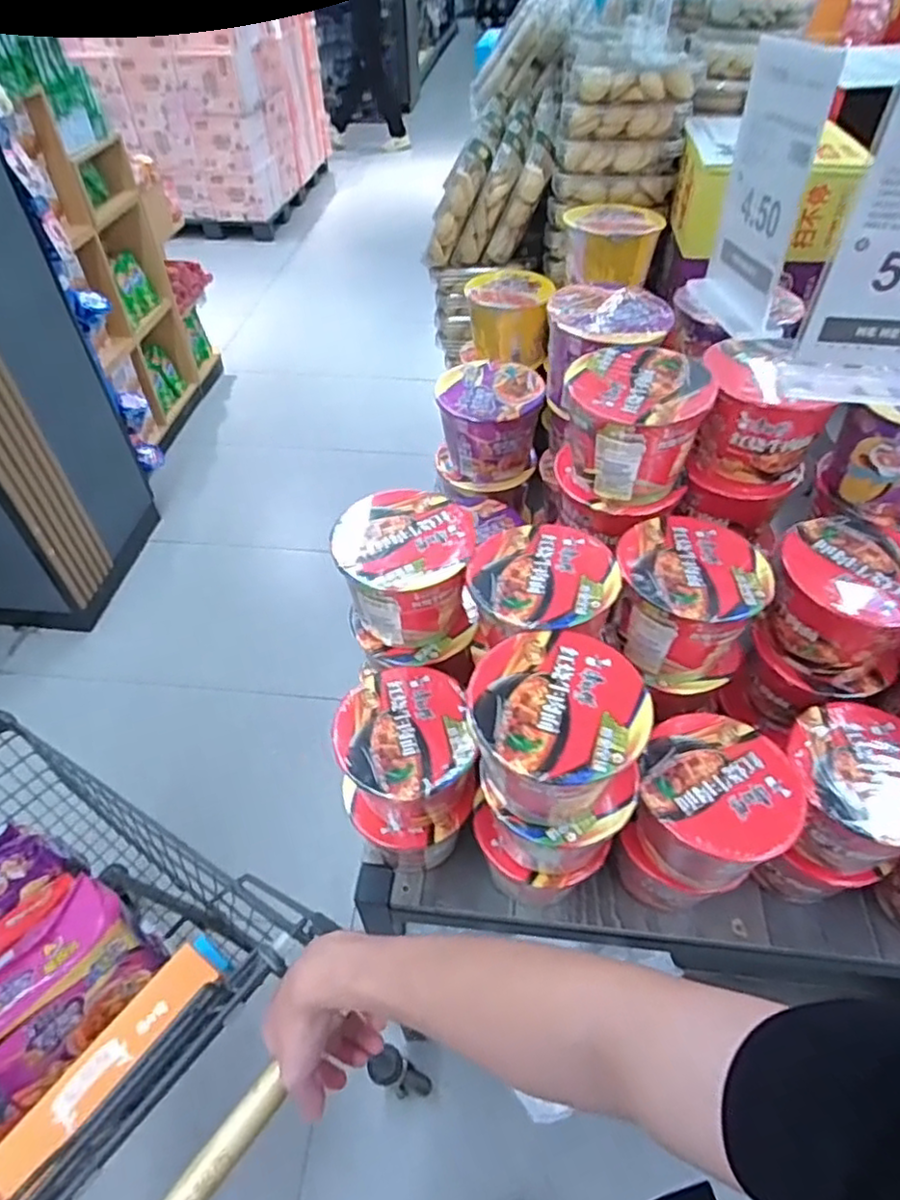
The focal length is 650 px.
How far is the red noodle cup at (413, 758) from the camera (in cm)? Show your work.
Endpoints: (404, 667), (404, 829)
Real size ~ 15.6 cm
Apparent size = 829 - 667 = 162 px
Depth = focal length * real size / apparent size = 650 * 15.6 / 162 = 62.6 cm
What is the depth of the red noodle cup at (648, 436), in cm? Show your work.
Endpoints: (641, 346), (641, 506)
Real size ~ 15.5 cm
Apparent size = 506 - 346 = 160 px
Depth = focal length * real size / apparent size = 650 * 15.5 / 160 = 63.0 cm
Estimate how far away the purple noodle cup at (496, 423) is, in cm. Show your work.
Endpoints: (488, 361), (488, 484)
Real size ~ 15.6 cm
Apparent size = 484 - 361 = 123 px
Depth = focal length * real size / apparent size = 650 * 15.6 / 123 = 82.4 cm
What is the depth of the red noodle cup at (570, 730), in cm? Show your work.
Endpoints: (556, 632), (556, 829)
Real size ~ 15.9 cm
Apparent size = 829 - 632 = 197 px
Depth = focal length * real size / apparent size = 650 * 15.9 / 197 = 52.5 cm
